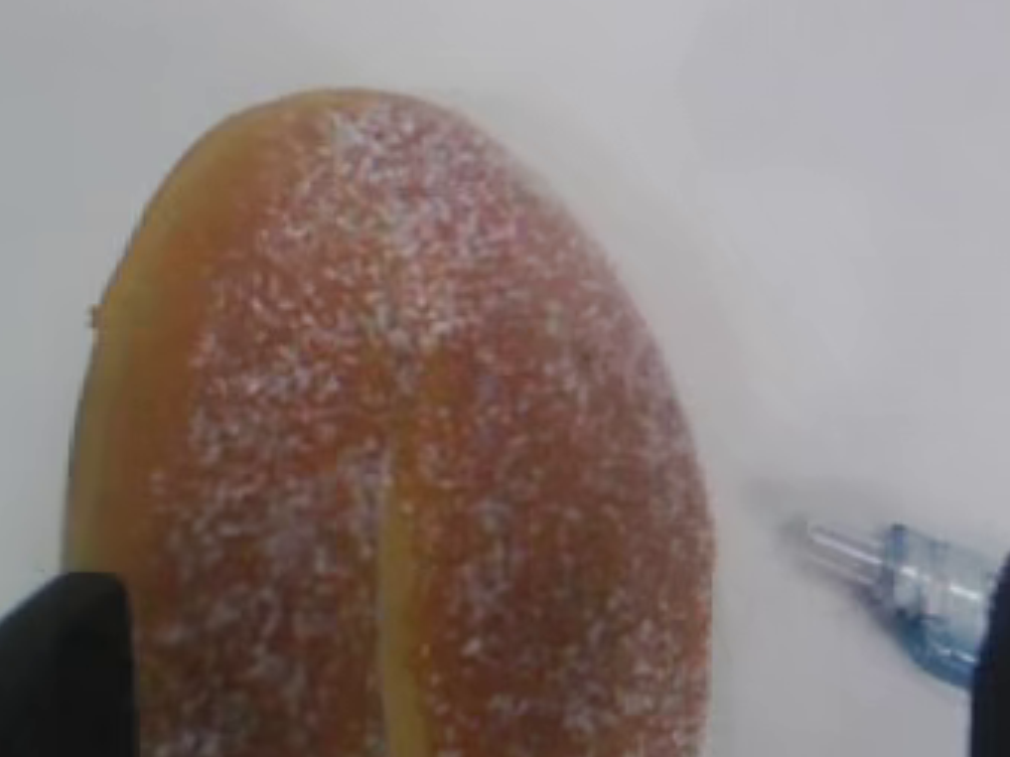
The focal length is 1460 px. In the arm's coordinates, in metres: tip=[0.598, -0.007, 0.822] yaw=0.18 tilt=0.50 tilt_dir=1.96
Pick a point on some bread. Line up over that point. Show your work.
Bread: at (406, 576)
Going straight down, the gripper lands at: (563, 650)
Error right in the picture ≈ -0.013 m
Error up in the picture ≈ 0.006 m
Picture right, in the arm's axes = (cos(yaw), sin(yaw)) = (cos(0.18), sin(0.18)) = (0.984, 0.179)
Picture up, in the arm's axes = (-sin(yaw), cos(yaw)) = (-0.179, 0.984)
Move = error right * picture right + error up * picture up = -0.013 * (0.984, 0.179) + 0.006 * (-0.179, 0.984) = (-0.014, 0.004) m
New position = tip + move = (0.598, -0.007) + (-0.014, 0.004) = (0.584, -0.003) m
Distance to move = sqrt((-0.014)^2 + 0.004^2) = 0.015 m
Lined up before the move (within 0.02 m)? 0.015 < 0.02, so yes
